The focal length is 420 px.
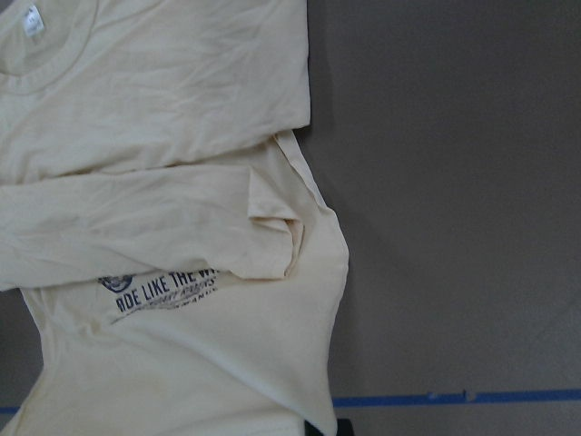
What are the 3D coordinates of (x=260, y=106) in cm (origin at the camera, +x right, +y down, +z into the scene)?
(-2.5, -9.1, 34.6)

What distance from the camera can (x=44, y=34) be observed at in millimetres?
397

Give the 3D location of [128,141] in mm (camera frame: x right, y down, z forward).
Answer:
(-154, -71, 396)

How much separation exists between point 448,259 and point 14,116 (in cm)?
44.7

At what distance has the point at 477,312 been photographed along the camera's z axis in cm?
34.1

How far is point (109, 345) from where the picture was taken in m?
0.47

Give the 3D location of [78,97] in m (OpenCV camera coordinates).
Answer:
(-0.205, -0.115, 0.403)

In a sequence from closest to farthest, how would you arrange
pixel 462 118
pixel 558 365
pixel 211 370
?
pixel 462 118 → pixel 558 365 → pixel 211 370

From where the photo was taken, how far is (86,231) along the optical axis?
0.44m

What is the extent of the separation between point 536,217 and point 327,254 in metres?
0.16

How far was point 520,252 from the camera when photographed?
0.32 m

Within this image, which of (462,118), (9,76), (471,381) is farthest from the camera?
(9,76)

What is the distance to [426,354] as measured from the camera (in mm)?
363

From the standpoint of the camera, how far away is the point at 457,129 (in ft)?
1.02

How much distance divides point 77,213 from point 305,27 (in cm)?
29.8

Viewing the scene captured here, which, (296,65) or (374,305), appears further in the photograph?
(374,305)

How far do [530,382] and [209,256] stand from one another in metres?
0.30

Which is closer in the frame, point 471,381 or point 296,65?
point 296,65

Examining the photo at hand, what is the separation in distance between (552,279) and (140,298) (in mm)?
378

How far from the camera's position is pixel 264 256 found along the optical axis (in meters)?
0.38

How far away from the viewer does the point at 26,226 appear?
18.32 inches

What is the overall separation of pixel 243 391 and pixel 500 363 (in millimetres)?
216

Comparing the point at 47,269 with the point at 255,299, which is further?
the point at 47,269
